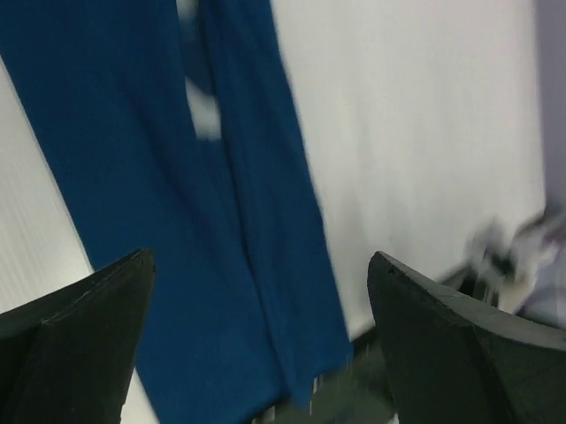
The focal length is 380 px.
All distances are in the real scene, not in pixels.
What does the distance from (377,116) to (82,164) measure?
29.7 cm

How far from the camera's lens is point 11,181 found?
247 millimetres

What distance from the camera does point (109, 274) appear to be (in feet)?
0.363

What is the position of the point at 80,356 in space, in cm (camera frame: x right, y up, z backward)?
(-4.8, -3.4, -8.7)

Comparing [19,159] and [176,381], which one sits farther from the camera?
[176,381]

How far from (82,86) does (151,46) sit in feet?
0.197

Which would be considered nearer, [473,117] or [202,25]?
[202,25]

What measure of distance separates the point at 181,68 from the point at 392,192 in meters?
0.265

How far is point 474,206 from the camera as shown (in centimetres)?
52.7

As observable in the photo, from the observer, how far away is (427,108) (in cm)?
45.9

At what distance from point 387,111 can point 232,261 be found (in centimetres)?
23.8

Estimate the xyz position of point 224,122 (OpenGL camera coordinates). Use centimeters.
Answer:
(-5.1, 7.6, -32.3)

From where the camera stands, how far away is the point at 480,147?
52.2 cm

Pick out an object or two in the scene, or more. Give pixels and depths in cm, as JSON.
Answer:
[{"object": "navy blue t-shirt", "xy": [141, 159], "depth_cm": 28.8}]

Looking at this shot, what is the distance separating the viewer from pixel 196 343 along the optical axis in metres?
0.328

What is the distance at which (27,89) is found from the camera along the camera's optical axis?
0.801ft

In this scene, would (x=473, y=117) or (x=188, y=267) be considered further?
(x=473, y=117)

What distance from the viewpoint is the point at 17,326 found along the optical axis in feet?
0.235
